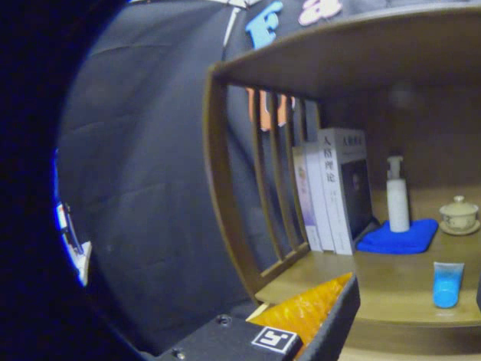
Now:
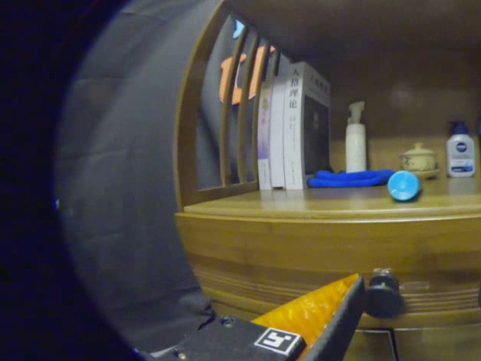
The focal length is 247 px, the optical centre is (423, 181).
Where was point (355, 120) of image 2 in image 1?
[395, 175]
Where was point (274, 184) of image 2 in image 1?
[324, 247]
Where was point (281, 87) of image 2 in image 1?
[314, 157]
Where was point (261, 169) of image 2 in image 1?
[310, 234]
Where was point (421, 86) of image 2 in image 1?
[462, 131]
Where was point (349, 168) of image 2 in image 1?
[393, 224]
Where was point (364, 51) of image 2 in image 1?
[396, 90]
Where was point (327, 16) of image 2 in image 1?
[346, 70]
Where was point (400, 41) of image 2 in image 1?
[435, 81]
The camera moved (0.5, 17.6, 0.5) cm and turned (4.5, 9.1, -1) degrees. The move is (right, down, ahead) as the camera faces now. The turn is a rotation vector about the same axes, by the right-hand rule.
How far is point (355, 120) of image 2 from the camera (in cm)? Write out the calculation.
Match in image 1: (395, 175)
Lens distortion: too large to triangulate
Depth by eye ≈ 52.5 cm
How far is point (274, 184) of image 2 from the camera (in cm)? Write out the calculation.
Match in image 1: (324, 247)
Lens distortion: too large to triangulate
Depth by eye ≈ 39.6 cm
